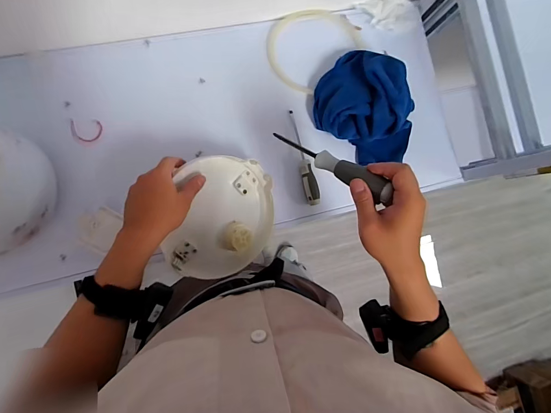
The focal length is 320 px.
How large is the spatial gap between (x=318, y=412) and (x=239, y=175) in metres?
0.394

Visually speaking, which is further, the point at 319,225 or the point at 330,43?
the point at 319,225

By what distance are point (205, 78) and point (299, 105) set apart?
18.6cm

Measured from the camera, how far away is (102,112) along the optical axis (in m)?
0.582

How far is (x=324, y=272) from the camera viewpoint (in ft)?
5.183

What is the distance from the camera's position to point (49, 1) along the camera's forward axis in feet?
1.688

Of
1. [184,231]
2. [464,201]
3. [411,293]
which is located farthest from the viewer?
[464,201]

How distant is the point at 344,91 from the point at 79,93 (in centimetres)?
48.1

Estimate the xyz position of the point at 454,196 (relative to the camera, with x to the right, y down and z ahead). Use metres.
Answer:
(1.081, -0.058, 1.946)

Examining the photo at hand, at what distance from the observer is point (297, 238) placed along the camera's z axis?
5.224 feet

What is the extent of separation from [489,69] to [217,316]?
666 millimetres

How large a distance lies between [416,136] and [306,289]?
1.483 ft

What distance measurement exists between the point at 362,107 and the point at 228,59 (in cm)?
27.1

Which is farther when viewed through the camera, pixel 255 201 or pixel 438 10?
pixel 438 10

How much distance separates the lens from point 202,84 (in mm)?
611

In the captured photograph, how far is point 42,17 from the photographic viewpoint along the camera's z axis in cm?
52.3

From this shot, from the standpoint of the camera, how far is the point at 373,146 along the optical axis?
66.2 cm

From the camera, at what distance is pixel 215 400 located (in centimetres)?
24.8

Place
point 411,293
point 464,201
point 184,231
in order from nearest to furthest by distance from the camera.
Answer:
point 411,293 → point 184,231 → point 464,201

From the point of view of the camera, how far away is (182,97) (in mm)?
609

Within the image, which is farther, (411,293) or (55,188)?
(55,188)

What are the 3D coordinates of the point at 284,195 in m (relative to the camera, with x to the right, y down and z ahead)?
(0.018, -0.021, 0.630)

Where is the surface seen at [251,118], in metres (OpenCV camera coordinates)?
(-0.046, -0.171, 0.620)
